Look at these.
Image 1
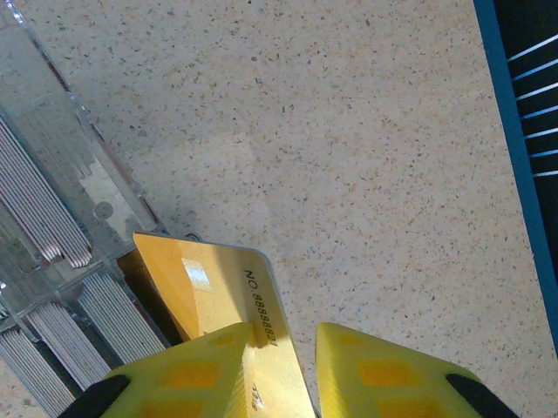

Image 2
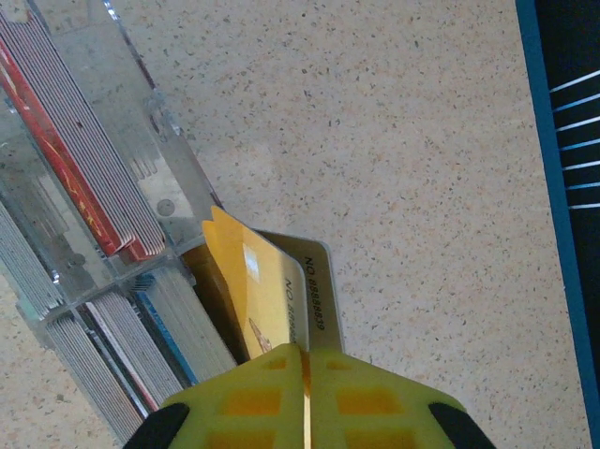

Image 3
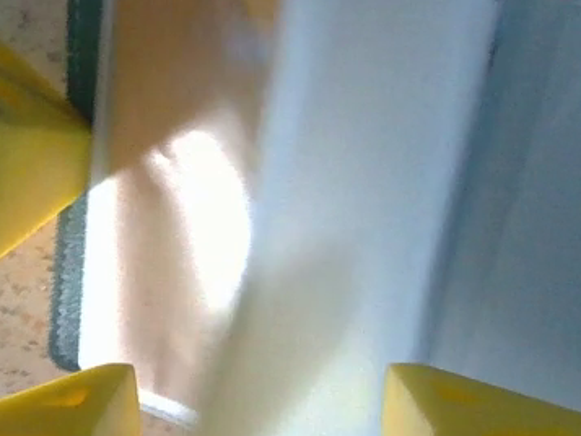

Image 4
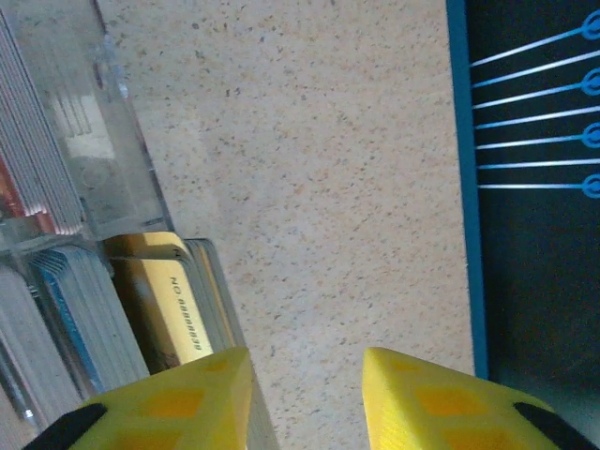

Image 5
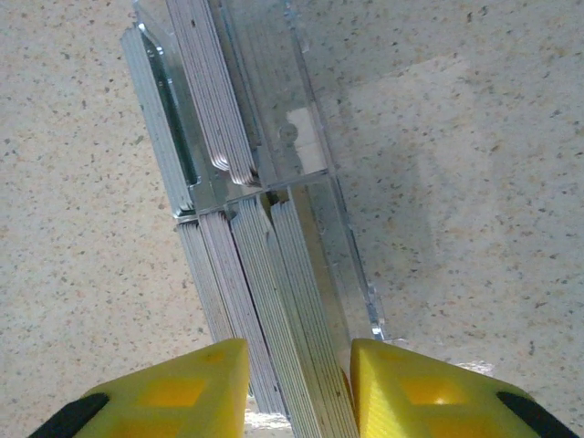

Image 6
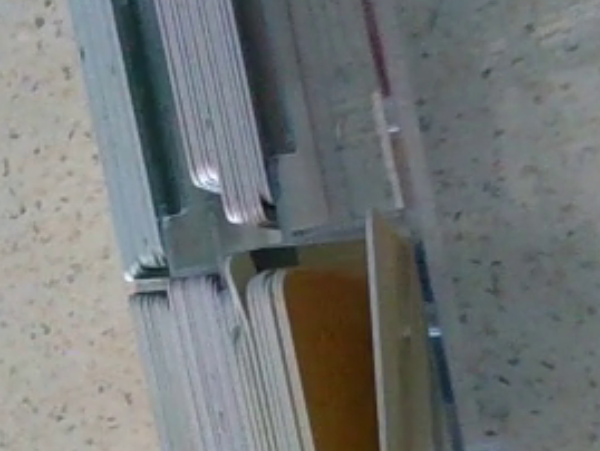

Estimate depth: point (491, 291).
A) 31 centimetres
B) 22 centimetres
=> B
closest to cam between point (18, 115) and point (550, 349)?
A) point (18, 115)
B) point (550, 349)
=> B
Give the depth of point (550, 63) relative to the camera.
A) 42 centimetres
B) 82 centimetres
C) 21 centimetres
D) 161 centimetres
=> C
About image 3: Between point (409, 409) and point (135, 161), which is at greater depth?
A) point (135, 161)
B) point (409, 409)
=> A
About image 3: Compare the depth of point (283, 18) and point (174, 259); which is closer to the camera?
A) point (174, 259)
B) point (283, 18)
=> B
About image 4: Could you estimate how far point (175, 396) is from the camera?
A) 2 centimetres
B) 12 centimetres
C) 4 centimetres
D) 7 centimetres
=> D
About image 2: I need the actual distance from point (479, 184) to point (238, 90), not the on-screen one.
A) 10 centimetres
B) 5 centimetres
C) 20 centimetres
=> C
